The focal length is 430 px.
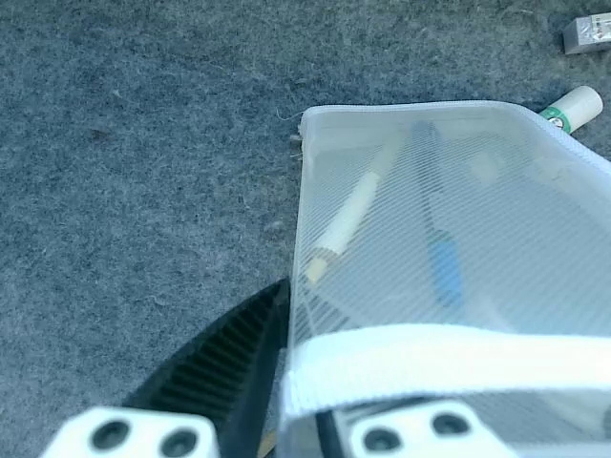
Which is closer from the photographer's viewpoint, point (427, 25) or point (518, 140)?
point (518, 140)

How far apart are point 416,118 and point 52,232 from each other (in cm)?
23.7

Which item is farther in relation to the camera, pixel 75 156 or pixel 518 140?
pixel 75 156

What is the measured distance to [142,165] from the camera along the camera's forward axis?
0.271m

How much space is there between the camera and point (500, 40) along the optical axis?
0.836 feet

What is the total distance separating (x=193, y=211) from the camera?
0.885ft

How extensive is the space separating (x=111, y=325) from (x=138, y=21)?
19.1cm

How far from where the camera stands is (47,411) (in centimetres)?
27.8

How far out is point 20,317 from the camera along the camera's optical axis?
0.278 metres

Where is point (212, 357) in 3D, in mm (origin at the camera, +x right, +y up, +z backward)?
(-22, -30, -101)

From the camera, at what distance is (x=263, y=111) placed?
265 millimetres

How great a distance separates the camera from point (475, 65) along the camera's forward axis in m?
0.256

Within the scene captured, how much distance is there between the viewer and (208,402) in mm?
86

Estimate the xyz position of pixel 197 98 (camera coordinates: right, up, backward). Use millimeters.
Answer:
(-67, 81, -267)

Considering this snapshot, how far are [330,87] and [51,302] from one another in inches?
8.78

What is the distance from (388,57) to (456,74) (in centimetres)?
4.2

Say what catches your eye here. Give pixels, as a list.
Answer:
- blue pen (441, 259)
- white pen (347, 215)
